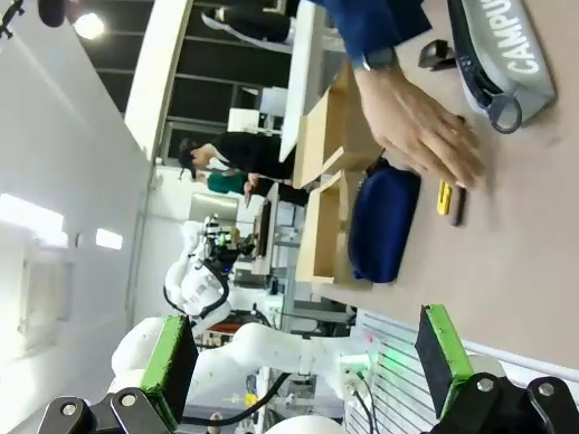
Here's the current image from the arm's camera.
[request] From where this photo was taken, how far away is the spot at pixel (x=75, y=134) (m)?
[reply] 3.32m
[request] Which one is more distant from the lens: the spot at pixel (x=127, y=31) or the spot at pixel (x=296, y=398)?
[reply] The spot at pixel (x=127, y=31)
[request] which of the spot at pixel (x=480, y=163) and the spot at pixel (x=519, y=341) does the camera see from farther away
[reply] The spot at pixel (x=480, y=163)
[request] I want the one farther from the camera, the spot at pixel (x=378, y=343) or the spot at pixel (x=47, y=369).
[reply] The spot at pixel (x=47, y=369)
